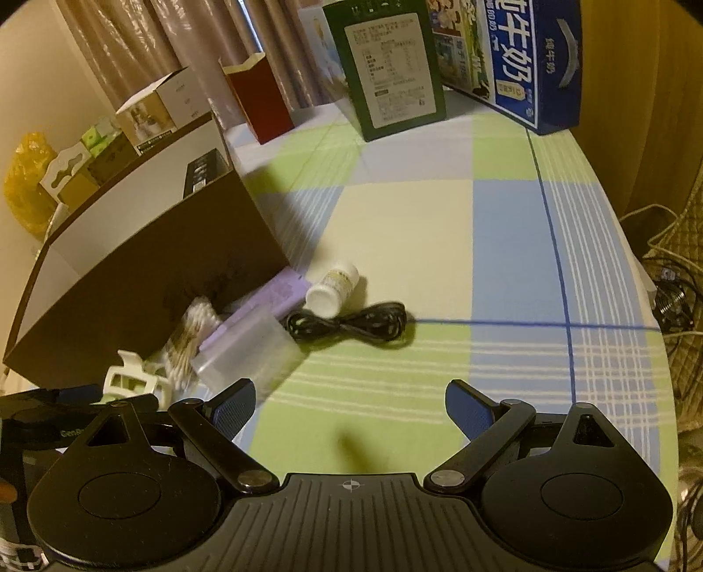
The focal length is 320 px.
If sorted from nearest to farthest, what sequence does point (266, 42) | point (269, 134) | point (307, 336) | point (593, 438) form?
point (593, 438) < point (307, 336) < point (269, 134) < point (266, 42)

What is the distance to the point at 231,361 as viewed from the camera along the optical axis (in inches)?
9.08

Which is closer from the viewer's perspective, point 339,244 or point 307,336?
point 307,336

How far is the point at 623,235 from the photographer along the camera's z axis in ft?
0.740

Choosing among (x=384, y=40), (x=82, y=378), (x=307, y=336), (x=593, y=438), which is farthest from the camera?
(x=384, y=40)

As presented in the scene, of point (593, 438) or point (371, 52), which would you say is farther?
point (371, 52)

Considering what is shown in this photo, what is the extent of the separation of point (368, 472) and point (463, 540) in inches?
6.52

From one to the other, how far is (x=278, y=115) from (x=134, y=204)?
275mm

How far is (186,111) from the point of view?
0.496 metres

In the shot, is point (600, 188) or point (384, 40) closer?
point (600, 188)

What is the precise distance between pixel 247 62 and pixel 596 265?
22.22 inches

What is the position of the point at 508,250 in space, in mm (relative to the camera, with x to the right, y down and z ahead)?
(133, -46, 254)

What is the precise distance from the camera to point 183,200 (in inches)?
8.41

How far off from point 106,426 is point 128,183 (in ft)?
1.459

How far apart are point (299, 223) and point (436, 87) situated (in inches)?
10.39

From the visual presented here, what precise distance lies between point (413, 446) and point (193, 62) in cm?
170.2

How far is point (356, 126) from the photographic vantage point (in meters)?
0.417

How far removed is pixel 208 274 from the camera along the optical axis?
270 mm

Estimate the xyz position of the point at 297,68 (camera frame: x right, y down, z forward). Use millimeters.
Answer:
(-230, -1009, 1135)

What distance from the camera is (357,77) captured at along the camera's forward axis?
333 mm

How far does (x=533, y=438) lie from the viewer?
77 millimetres

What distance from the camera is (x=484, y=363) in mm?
210

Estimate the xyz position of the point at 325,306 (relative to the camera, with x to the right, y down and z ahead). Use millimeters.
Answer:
(-18, 2, 238)
